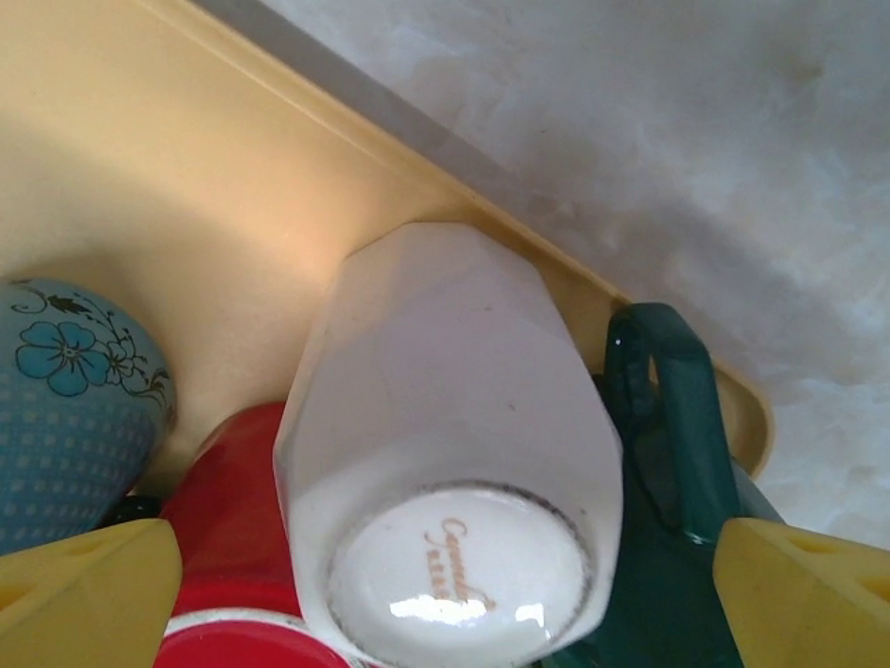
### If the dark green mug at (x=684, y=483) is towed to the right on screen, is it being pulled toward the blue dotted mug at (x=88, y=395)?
no

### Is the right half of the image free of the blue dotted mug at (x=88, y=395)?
yes

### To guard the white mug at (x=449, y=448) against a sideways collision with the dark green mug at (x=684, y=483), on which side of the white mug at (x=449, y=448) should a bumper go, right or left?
right

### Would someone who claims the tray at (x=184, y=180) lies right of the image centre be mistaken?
yes

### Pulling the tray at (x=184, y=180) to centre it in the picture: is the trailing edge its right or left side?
left

